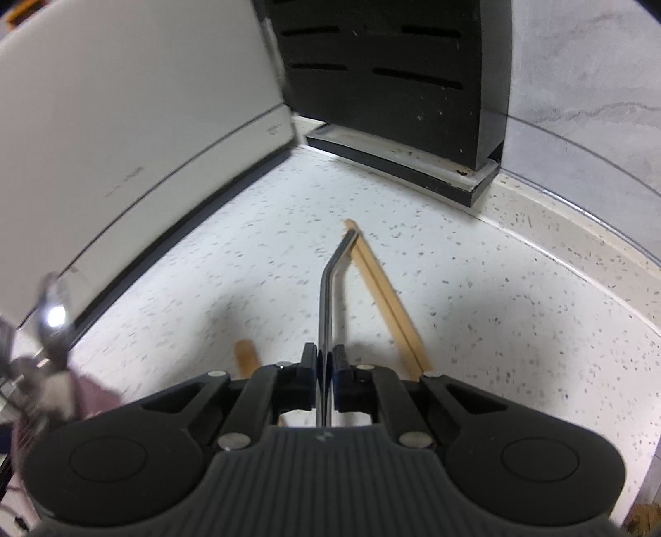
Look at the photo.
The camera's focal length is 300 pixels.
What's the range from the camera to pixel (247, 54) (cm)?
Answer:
Looks like 23.3 centimetres.
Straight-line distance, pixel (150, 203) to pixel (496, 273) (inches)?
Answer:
It's about 11.8 inches.
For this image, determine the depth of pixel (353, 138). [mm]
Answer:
I'd say 235 millimetres.
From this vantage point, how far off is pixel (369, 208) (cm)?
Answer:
26.0 centimetres, roughly.
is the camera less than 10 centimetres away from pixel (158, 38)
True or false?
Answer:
false
